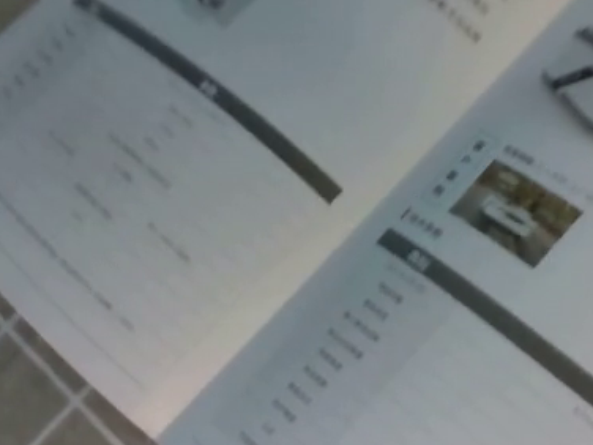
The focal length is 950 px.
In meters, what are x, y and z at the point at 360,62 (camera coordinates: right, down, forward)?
(0.027, -0.068, 0.409)

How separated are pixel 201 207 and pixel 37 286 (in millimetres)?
74

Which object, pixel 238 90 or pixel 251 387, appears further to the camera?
pixel 238 90

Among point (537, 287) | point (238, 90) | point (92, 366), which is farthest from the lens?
point (238, 90)

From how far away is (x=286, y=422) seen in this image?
13.13 inches

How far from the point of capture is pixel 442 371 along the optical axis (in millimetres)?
325

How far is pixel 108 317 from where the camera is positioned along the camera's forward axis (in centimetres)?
37.8

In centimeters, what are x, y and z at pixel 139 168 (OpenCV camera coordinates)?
(-6.6, -2.3, 41.4)

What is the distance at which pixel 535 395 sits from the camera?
1.024 ft

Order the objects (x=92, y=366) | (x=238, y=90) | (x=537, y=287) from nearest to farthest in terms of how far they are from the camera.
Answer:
(x=537, y=287) < (x=92, y=366) < (x=238, y=90)

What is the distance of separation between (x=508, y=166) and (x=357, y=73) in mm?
83

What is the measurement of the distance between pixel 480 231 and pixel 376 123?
2.80 inches

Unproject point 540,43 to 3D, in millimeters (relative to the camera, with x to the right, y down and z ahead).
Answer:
(99, -73, 387)

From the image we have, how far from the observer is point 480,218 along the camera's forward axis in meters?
0.35

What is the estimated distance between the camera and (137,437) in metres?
0.35

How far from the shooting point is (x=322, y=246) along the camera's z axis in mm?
367

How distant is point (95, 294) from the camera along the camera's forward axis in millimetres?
385

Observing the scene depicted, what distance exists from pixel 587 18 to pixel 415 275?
132mm

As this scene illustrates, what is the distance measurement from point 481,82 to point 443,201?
58mm

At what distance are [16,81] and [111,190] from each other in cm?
8.4

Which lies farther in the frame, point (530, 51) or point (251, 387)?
point (530, 51)

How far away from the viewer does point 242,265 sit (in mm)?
373
